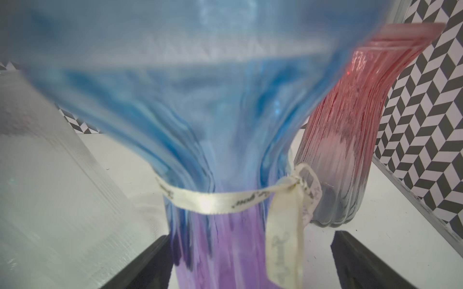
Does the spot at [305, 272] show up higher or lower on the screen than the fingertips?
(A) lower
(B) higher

(A)

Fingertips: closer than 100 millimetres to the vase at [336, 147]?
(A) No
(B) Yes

(A)

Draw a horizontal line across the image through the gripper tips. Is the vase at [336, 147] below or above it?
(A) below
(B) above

(B)

